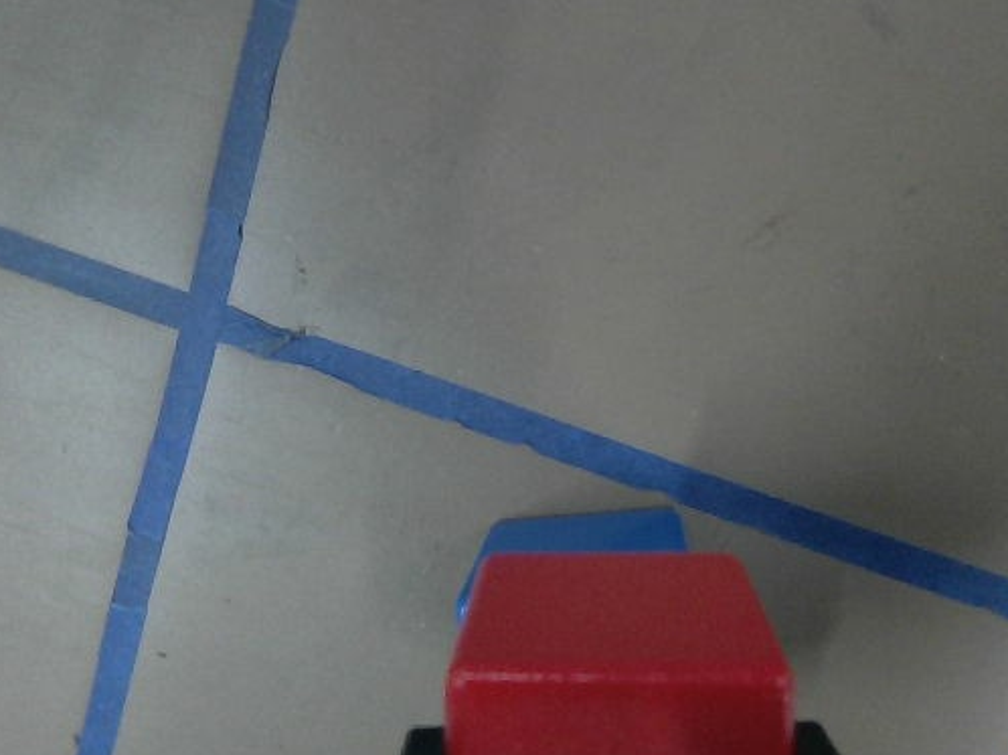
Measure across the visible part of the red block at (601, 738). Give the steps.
Actual size ≈ 5.1 cm
Edges: (448, 738), (790, 738)
Size in pixels = 790 - 448 = 342 px
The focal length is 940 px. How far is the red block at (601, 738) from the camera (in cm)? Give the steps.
Distance from the camera = focal length · actual size / size in pixels = 940 · 5.1 / 342 = 14.0 cm
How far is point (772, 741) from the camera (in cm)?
13.9
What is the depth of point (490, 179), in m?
0.22
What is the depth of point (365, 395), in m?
0.24
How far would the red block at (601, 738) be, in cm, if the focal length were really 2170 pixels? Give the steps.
Distance from the camera = focal length · actual size / size in pixels = 2170 · 5.1 / 342 = 32.4 cm
